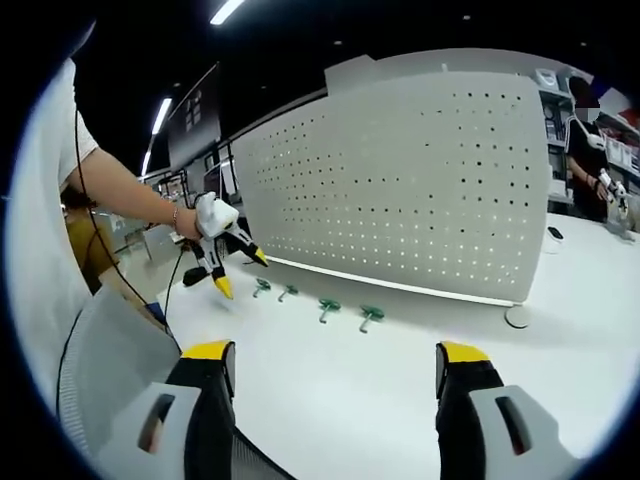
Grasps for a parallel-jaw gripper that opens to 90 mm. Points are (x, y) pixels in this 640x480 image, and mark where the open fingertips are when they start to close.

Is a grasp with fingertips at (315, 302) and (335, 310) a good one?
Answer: No

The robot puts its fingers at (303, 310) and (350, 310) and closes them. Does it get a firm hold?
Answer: No

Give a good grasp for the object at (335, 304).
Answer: [[309, 303], [354, 307]]

